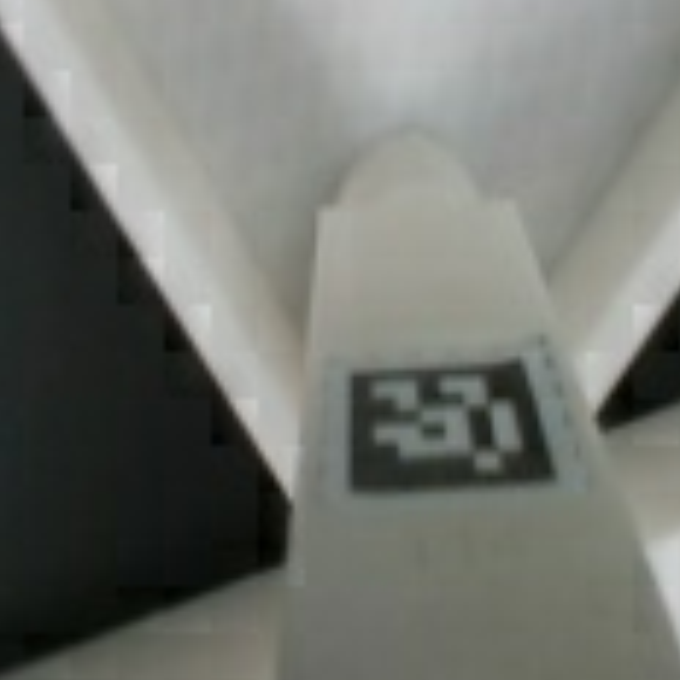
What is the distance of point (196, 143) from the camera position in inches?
6.75

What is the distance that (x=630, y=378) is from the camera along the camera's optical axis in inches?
7.19

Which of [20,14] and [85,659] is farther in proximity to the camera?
[85,659]

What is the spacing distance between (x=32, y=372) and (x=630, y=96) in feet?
0.38

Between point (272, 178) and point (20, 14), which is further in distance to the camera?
point (272, 178)

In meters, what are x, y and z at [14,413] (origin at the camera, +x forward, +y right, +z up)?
(0.183, -0.062, -0.008)

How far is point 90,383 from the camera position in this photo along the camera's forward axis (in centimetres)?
18.2

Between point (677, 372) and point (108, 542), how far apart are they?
0.12 meters

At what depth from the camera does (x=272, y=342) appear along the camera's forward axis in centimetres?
16.4

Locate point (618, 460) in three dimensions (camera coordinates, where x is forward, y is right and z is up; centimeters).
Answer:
(17.4, 5.3, -1.3)

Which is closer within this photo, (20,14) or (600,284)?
(20,14)

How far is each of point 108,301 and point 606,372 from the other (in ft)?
0.30

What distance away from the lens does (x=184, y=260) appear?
0.497 ft

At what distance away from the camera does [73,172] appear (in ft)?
0.57

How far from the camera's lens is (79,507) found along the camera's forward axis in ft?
0.61

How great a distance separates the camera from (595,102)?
6.72 inches

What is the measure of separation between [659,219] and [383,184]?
0.162ft

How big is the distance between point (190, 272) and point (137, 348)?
33 millimetres

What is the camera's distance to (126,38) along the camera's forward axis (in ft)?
0.55

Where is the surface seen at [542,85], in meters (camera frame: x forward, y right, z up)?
(0.170, 0.037, 0.027)
